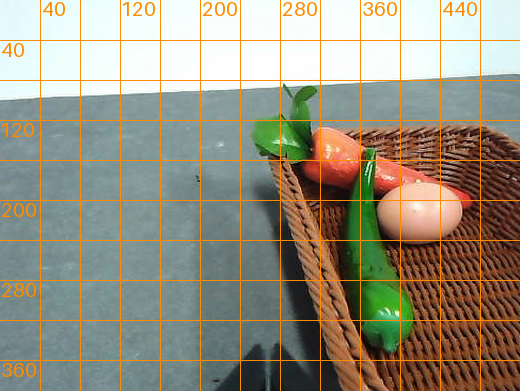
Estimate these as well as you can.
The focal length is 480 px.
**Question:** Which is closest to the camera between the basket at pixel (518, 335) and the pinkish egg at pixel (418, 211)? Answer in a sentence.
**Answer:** Weighing the basket at pixel (518, 335) against the pinkish egg at pixel (418, 211) for camera distance, the nearer is the basket.

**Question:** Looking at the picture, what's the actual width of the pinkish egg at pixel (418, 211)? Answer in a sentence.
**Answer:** The width of the pinkish egg at pixel (418, 211) is 5.9cm.

